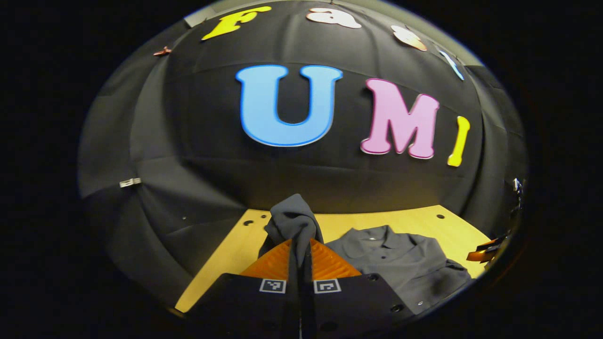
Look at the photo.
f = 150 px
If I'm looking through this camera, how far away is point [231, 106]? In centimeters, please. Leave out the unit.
39.7
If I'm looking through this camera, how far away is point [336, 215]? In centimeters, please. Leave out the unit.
61.3
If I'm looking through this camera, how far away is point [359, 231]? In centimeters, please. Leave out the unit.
47.9
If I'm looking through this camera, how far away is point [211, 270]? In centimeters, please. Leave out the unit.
27.1
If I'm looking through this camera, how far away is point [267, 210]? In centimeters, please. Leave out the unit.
63.3
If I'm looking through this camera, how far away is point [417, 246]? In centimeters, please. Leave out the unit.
34.1
